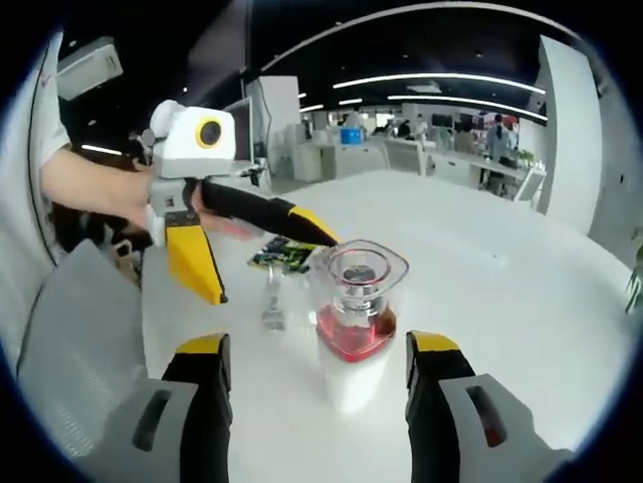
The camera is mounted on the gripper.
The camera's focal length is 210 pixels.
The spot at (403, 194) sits 27 inches from the camera.
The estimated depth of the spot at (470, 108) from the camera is 138 inches.
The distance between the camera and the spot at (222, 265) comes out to 16 inches.
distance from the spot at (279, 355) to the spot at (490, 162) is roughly 116 inches
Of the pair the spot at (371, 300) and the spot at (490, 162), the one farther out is the spot at (490, 162).
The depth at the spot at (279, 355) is 9 inches.
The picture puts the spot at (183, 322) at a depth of 10 inches.
